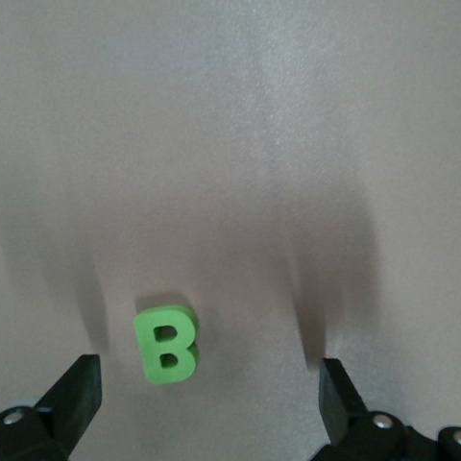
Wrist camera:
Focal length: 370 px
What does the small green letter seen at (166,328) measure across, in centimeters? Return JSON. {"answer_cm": 2.3}
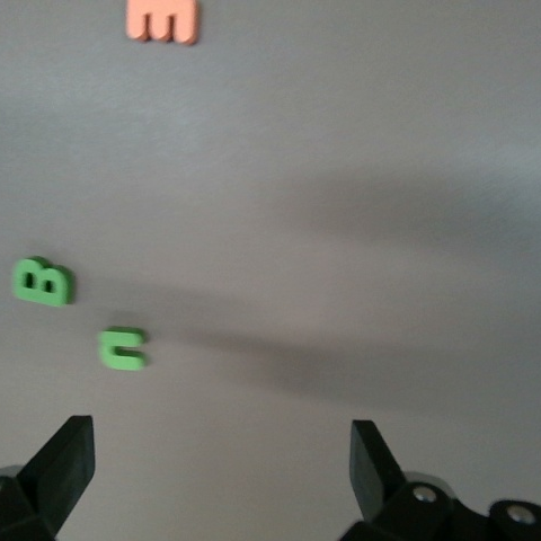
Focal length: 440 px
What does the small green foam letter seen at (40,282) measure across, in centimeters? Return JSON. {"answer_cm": 2.4}
